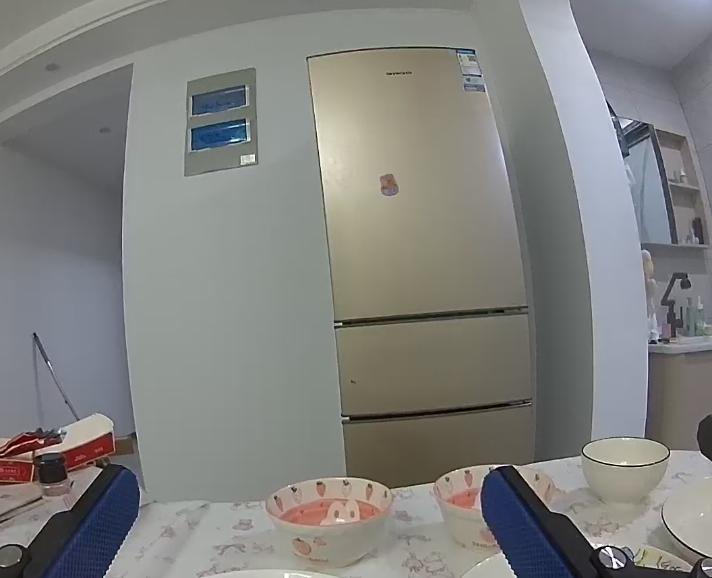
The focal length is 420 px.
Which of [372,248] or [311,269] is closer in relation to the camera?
[372,248]

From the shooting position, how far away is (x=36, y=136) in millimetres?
2014

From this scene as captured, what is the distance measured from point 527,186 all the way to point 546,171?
17.9cm

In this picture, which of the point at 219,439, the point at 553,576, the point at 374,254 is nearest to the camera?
the point at 553,576

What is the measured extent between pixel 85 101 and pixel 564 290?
2.569 metres

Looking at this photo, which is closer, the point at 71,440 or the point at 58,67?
the point at 71,440

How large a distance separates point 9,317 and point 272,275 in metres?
1.926

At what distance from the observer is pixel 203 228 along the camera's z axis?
5.206ft

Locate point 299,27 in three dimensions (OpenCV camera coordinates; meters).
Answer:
(-0.228, -1.257, 1.676)

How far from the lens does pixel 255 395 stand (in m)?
1.527

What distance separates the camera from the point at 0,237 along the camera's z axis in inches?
75.57

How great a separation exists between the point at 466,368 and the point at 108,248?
3302 mm

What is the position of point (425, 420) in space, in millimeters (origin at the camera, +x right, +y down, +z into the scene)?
(181, 330, 1008)

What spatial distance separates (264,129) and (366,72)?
664mm

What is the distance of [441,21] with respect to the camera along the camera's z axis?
66.33 inches

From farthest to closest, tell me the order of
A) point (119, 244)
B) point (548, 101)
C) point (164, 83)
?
point (119, 244) > point (164, 83) > point (548, 101)

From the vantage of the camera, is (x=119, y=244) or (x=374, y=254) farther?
(x=119, y=244)

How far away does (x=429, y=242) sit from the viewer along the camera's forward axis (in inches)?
41.42

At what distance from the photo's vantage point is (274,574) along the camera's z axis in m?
0.259

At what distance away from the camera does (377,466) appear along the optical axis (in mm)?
1000

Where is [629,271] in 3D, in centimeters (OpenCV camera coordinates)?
(87.2, -8.8, 111.2)

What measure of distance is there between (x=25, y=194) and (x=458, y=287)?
2.871m

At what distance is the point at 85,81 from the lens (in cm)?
168.5
